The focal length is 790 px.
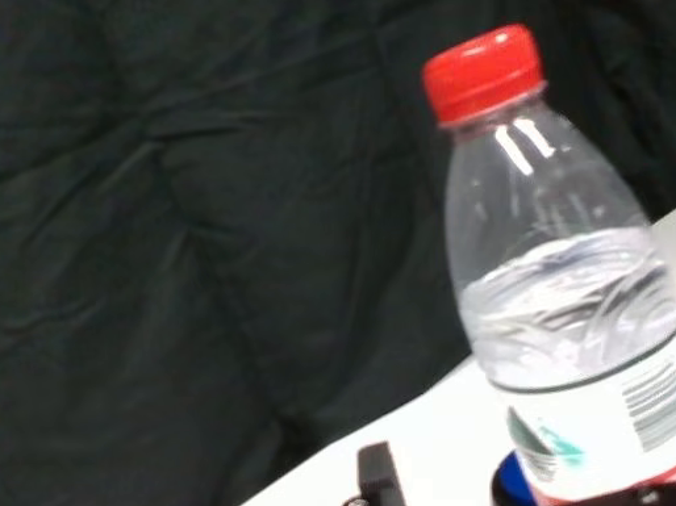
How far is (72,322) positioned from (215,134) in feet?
0.49

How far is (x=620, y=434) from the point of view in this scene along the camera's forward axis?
0.23 metres

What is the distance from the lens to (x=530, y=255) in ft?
0.75

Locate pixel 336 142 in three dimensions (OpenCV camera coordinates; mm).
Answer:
(-1, -77, 557)

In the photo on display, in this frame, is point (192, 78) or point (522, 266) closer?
point (522, 266)

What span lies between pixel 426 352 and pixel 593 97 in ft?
0.95

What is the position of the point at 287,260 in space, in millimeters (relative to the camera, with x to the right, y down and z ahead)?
(-36, 6, 555)

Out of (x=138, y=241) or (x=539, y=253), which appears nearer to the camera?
(x=539, y=253)

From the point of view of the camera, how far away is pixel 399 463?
0.51 metres

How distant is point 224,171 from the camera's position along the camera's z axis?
53.3 cm

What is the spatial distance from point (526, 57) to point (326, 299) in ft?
1.17

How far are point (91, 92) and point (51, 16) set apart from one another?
47 mm

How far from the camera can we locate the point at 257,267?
0.55 metres

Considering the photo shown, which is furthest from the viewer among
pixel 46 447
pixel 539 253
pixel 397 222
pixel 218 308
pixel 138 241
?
pixel 397 222

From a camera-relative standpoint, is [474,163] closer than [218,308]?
Yes

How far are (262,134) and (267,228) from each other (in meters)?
0.06

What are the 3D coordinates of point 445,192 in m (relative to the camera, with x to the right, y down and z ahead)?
(0.082, -0.046, 0.604)

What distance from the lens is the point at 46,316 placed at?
476 mm

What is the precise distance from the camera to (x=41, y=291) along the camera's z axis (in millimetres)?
474

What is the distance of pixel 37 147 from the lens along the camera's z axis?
471mm

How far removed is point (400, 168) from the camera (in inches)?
22.97

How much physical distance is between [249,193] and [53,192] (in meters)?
0.12

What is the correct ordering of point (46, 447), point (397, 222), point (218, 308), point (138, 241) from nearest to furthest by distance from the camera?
point (46, 447) < point (138, 241) < point (218, 308) < point (397, 222)
